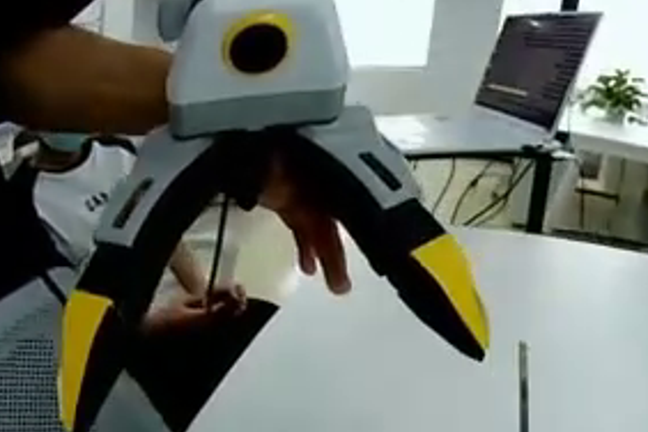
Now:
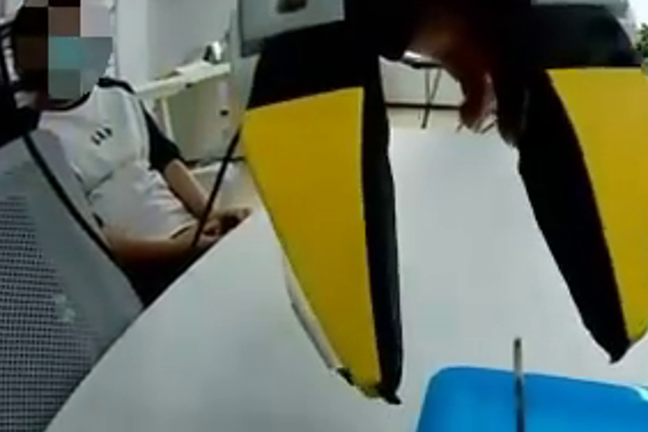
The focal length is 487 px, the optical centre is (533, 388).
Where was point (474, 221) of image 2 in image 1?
hidden
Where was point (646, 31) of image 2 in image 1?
[620, 77]
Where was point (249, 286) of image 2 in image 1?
[274, 422]
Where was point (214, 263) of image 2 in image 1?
[235, 391]
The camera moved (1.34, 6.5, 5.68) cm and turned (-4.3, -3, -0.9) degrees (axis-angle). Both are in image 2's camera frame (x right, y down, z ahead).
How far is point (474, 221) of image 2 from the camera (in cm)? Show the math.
Same point in image 1: hidden, so can't triangulate
Depth by eye ≈ 38.1 cm
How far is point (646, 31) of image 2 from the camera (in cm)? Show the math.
Same point in image 1: (620, 77)
Lens distortion: too large to triangulate
Depth by eye ≈ 237.6 cm
